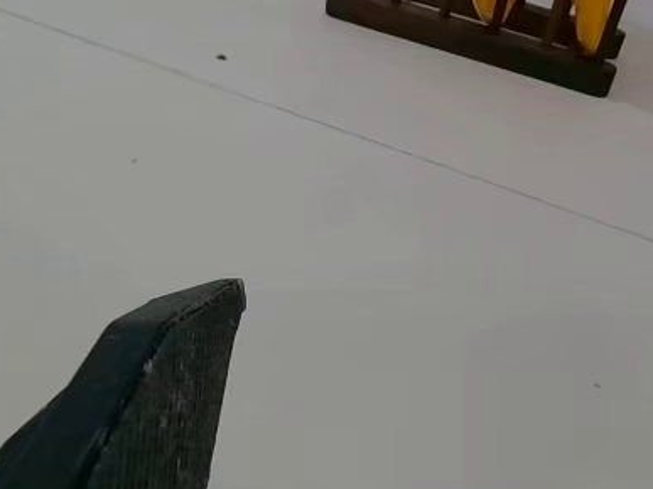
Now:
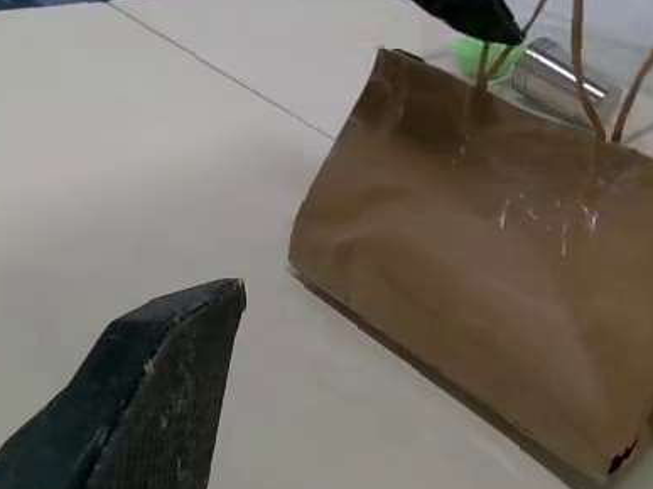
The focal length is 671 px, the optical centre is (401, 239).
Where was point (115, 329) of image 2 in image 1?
on the gripper
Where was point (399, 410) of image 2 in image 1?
out of view
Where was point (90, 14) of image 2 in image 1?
out of view
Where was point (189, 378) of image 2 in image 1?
on the gripper
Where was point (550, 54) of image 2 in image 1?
out of view
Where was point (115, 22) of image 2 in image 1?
out of view
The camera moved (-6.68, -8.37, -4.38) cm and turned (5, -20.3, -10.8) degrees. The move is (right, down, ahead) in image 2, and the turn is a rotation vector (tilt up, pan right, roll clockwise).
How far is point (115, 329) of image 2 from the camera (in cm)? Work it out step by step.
Same point in image 1: it moves with the camera, so can't triangulate
Depth ≈ 7.7 cm
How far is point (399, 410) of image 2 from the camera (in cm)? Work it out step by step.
Same point in image 1: out of view, so can't triangulate
Depth ≈ 29.7 cm
